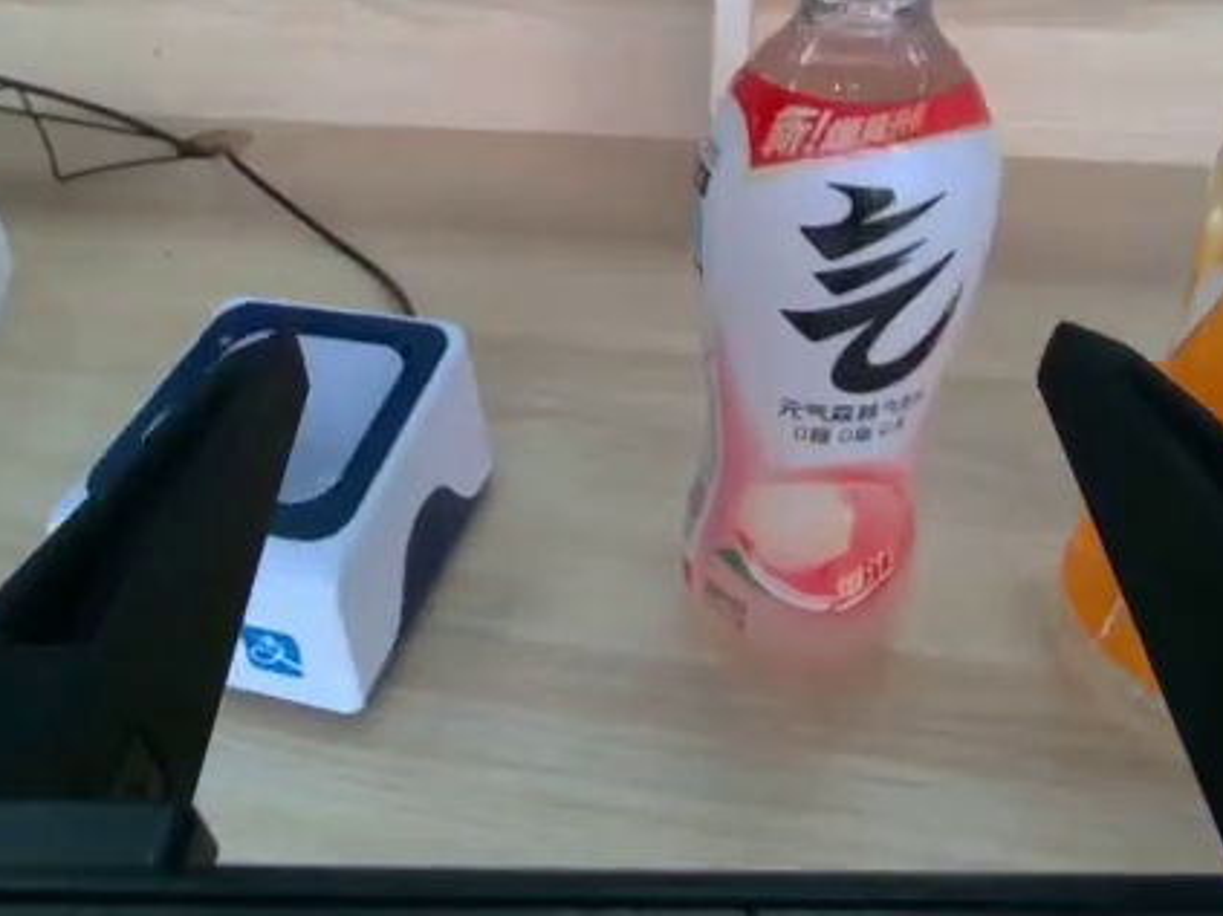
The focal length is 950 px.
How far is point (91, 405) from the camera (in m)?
0.406
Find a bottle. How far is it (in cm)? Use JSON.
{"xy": [851, 163], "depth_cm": 17.6}
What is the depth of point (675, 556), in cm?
32.6
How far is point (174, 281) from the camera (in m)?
0.483
